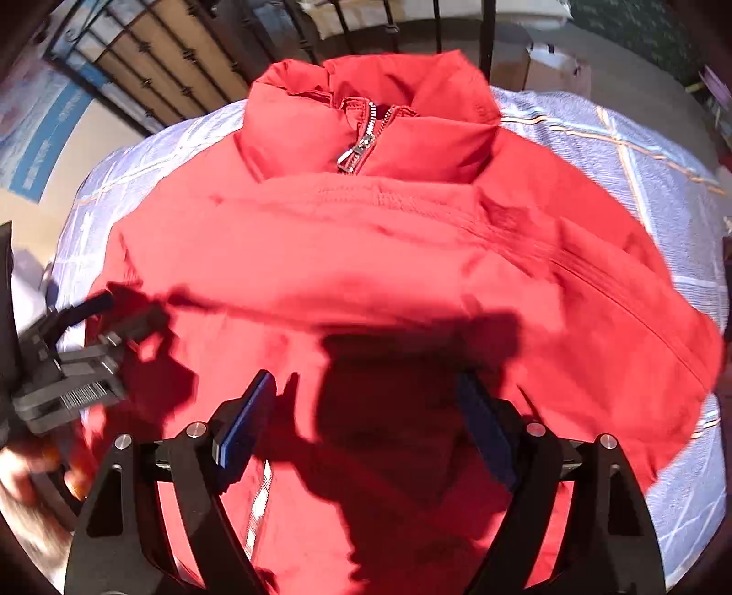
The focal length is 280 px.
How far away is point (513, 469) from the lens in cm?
6.1

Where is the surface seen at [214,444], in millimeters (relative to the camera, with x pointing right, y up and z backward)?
(-45, -44, -67)

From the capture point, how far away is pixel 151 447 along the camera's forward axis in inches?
2.43

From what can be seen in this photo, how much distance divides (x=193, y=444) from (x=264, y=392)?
40 millimetres

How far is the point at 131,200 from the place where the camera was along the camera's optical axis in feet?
0.871

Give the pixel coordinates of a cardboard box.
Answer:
(549, 69)

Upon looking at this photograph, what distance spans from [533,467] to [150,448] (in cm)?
11.6

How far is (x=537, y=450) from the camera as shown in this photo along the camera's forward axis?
61 millimetres

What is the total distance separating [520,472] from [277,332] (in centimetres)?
12.6

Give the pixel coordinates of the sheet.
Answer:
(641, 151)

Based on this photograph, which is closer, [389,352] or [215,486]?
[215,486]

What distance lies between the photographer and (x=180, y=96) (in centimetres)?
57.3

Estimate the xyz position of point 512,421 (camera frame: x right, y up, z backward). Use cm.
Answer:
(4.8, -4.0, -7.6)

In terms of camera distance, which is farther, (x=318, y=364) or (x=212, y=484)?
(x=318, y=364)

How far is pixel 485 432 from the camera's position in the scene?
81mm

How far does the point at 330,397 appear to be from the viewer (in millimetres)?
128

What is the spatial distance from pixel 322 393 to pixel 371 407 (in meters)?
0.024

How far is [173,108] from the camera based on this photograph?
0.629 meters

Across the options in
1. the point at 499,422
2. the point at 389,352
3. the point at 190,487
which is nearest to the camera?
the point at 190,487
